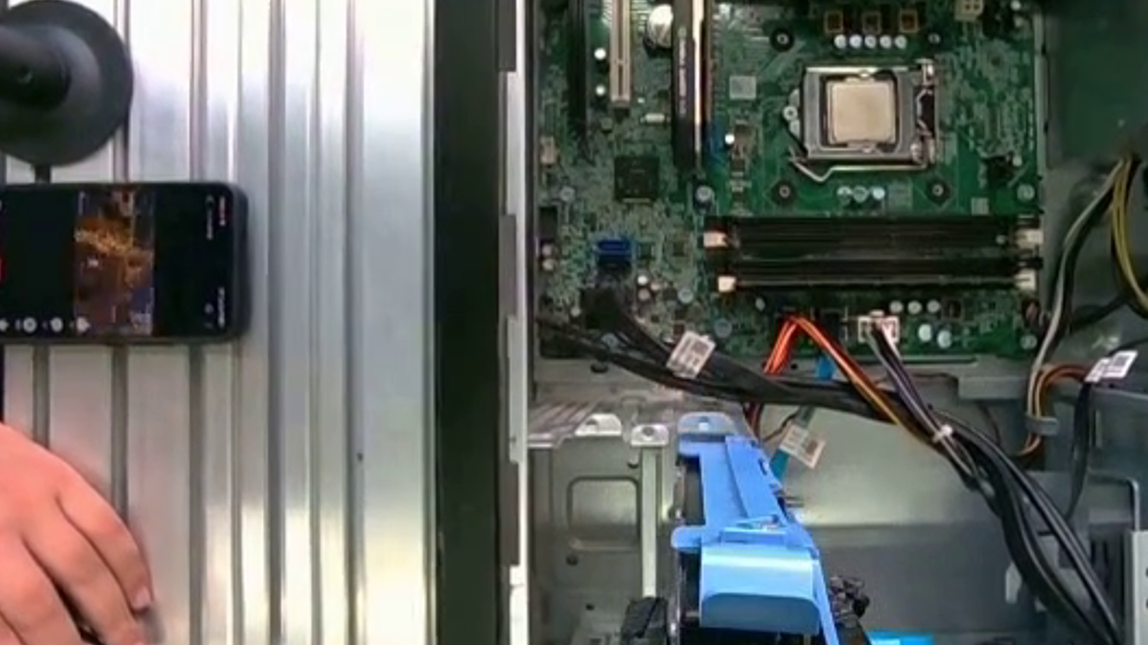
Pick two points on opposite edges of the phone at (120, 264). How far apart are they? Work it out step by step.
Real size ≈ 7.8 cm
Opposite edges: (120, 184), (120, 343)
Size in the image = 343 - 184 = 159 px
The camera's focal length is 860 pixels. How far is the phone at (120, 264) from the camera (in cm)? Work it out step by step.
Distance from the camera = focal length · real size / size in the image = 860 · 7.8 / 159 = 42.2 cm
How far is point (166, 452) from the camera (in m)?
0.43
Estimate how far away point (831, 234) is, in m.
0.41
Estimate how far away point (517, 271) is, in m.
0.27
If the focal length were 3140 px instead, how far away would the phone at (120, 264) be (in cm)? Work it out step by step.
Distance from the camera = focal length · real size / size in the image = 3140 · 7.8 / 159 = 154.0 cm
